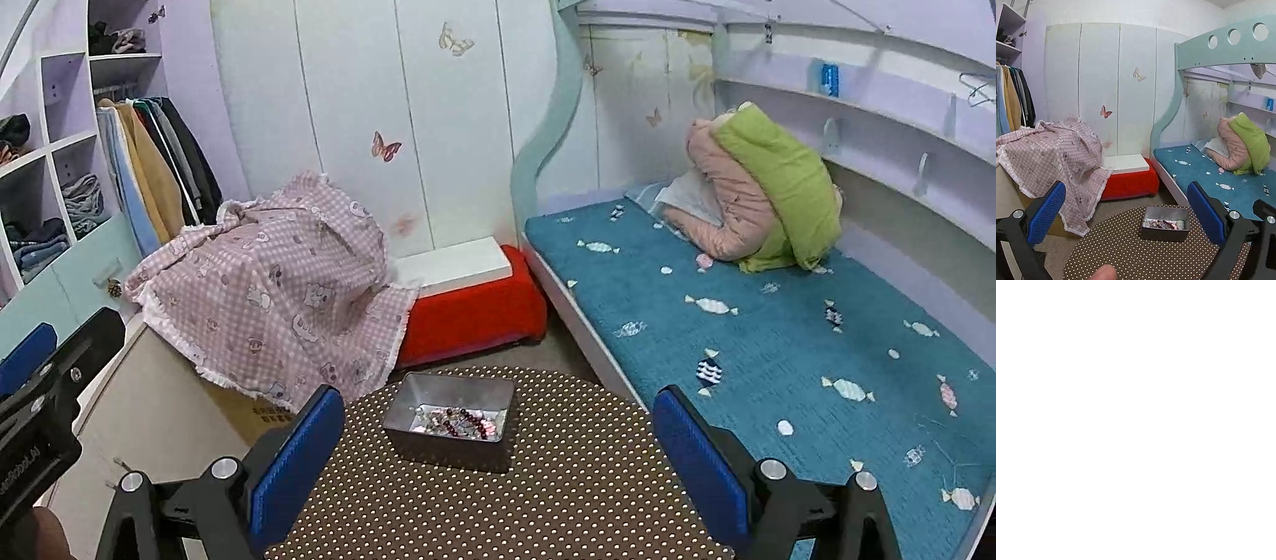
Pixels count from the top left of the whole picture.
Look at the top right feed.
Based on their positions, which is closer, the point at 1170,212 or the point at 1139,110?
the point at 1170,212

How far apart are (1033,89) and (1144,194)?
1568mm

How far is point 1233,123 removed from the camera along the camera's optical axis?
1.291m

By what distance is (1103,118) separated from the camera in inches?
60.60

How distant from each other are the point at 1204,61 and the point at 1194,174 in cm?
97.8

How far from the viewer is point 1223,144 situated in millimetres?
1414

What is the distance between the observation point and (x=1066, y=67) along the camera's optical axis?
1266 mm

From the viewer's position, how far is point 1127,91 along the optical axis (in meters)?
1.508

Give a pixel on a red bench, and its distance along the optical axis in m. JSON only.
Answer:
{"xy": [1128, 178], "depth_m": 1.418}

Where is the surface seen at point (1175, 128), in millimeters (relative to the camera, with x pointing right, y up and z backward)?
(468, 132, -1766)

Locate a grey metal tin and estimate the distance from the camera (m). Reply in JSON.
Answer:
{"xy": [1165, 225], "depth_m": 0.455}

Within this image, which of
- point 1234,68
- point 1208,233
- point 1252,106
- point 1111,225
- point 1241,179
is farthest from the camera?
point 1234,68

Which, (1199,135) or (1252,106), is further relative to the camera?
(1199,135)

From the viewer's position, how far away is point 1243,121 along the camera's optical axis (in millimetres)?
1243

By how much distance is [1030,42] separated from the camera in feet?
3.249

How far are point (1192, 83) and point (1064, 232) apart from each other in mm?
2011

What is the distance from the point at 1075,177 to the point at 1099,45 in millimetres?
1244

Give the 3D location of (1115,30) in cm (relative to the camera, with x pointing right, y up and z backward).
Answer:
(-18.7, 111.9, -126.0)

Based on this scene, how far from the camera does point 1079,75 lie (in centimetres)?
132.9
